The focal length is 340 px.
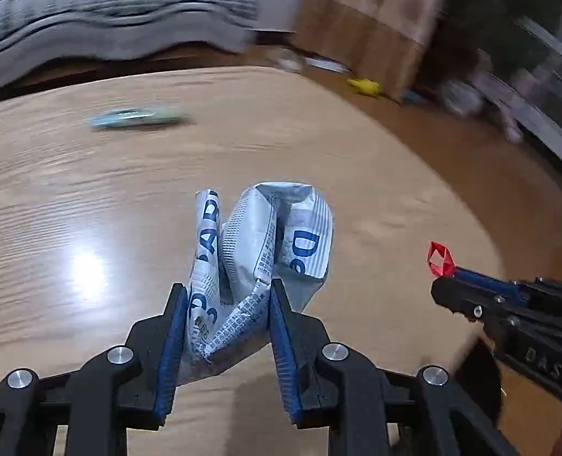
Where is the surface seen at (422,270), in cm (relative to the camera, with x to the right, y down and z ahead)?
(14.1, 4.3, 30.8)

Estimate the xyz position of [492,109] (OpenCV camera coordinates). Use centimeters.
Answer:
(185.9, -94.5, 230.8)

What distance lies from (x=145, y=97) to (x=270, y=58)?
5.336 feet

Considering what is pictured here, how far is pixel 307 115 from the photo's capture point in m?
0.46

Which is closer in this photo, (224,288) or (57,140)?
(224,288)

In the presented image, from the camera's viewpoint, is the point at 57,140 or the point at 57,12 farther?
the point at 57,12

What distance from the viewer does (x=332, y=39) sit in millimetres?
1930

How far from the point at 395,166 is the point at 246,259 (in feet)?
1.18

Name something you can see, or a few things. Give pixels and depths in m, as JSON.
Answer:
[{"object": "crumpled white-and-blue wrapper", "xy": [260, 247], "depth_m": 0.123}, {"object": "wooden table", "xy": [31, 291], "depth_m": 0.185}, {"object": "blurred teal wrapper", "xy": [137, 117], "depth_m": 0.344}, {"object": "grey striped sofa", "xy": [31, 3], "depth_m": 0.556}]

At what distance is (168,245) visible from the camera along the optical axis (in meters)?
0.25

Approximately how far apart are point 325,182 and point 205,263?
256 millimetres

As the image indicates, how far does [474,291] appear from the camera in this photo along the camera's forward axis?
0.545 ft

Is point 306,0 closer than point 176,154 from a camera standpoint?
No

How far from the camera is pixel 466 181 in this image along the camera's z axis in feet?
4.75

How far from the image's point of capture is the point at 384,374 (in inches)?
3.09

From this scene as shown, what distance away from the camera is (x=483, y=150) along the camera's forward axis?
182.8 cm

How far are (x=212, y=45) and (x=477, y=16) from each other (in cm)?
203.7

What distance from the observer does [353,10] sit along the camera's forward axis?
173.9cm
